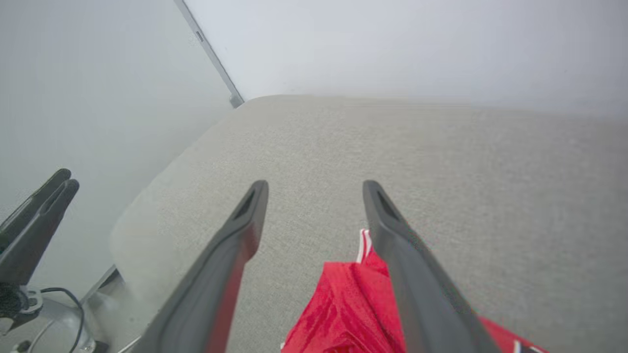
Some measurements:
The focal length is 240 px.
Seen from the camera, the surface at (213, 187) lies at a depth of 43.1cm.
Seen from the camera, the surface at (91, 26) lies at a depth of 68.5cm.
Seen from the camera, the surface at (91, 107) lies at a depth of 74.2cm.
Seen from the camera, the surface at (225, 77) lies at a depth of 104.2cm.
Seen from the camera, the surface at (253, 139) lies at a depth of 49.9cm.
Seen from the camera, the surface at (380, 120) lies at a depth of 40.6cm.
